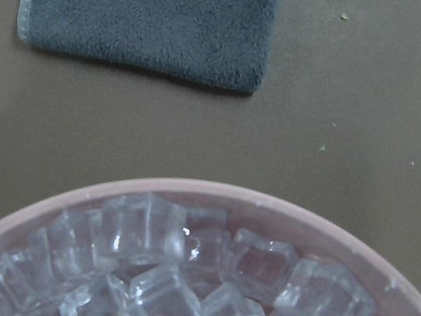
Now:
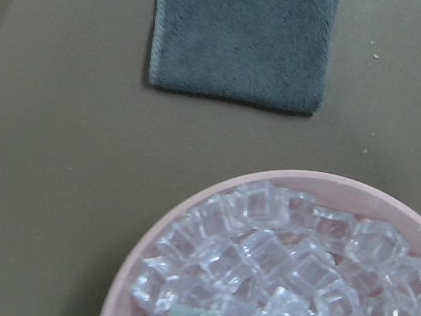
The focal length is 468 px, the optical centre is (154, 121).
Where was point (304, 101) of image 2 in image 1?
[237, 75]
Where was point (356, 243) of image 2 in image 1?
[296, 289]
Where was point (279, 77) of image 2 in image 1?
[206, 39]
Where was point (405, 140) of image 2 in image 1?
[379, 135]
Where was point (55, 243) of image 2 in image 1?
out of view
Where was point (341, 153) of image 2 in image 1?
[290, 150]
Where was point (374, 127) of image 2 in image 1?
[338, 115]
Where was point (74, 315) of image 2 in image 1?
out of view
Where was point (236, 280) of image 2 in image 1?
out of view
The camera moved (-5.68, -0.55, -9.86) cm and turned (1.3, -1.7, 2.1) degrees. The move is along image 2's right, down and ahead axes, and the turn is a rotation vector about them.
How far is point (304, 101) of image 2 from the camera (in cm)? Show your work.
In image 1: (237, 75)
Lens distortion: small
With the camera's turn undone = (237, 75) rotated by (-1.3, 1.7, -2.1) degrees = (250, 82)
Disparity in x = 250 − 304 = -54 px
Pixels from centre = 250 − 154 = 96 px
Depth = (focal length × move right − pixels from centre × move ahead) ÷ disparity = (468 × (-5.68) − 96 × (-9.86)) ÷ (-54) = (-2658.24 − (-946.56)) ÷ (-54) = -1711.68 ÷ (-54) = 31.7 cm
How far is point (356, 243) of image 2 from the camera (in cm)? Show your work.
In image 1: (296, 289)
Lens distortion: small
With the camera's turn undone = (296, 289) rotated by (-1.3, 1.7, -2.1) degrees = (319, 297)
Disparity in y = 297 − 243 = 54 px
Pixels from centre = 297 − 121 = 176 px
Depth = (focal length × move down − pixels from centre × move ahead) ÷ disparity = (468 × (-0.55) − 176 × (-9.86)) ÷ 54 = (-257.4 − (-1735.36)) ÷ 54 = 1477.96 ÷ 54 = 27.4 cm
